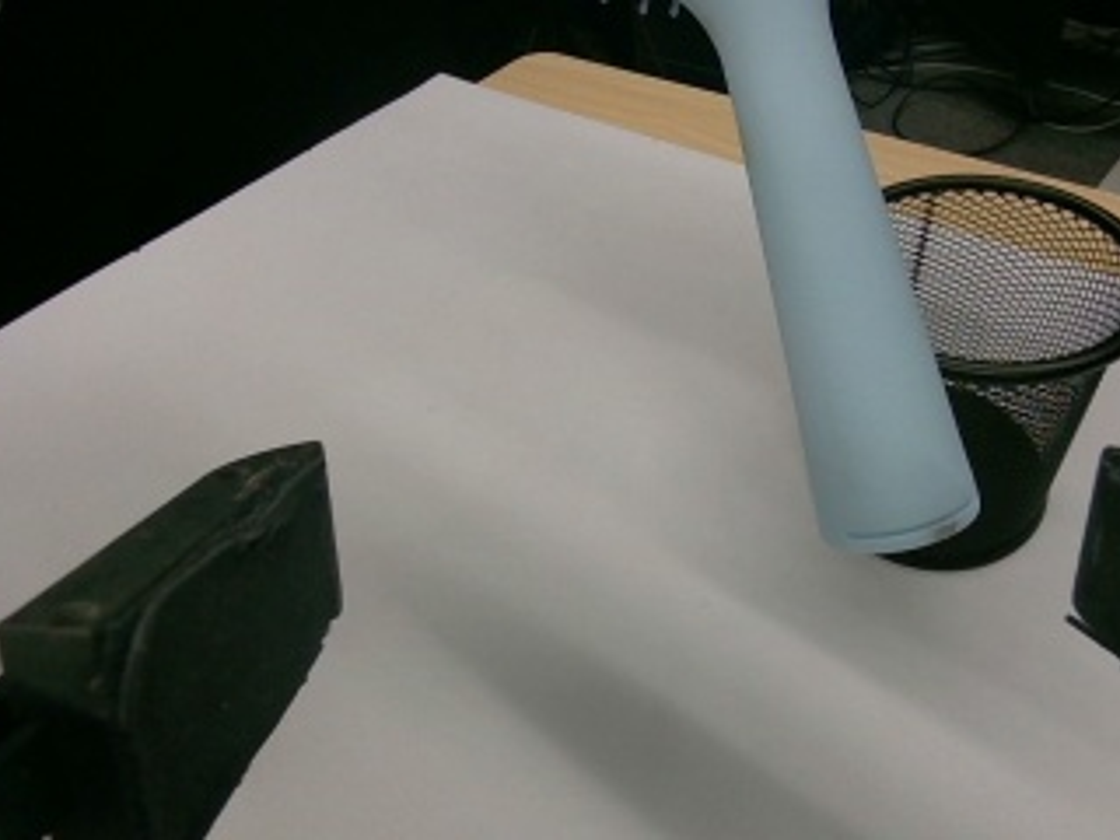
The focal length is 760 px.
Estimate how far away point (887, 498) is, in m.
0.143
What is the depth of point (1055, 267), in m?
0.237
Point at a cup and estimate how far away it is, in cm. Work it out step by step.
Pixel: (1037, 274)
Edges: (1025, 183), (1025, 540)
Span in the image = 540 - 183 = 357 px
Physical span ~ 11.6 cm
Depth = focal length * physical span / span in the image = 760 * 11.6 / 357 = 24.7 cm
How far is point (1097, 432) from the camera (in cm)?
28.6
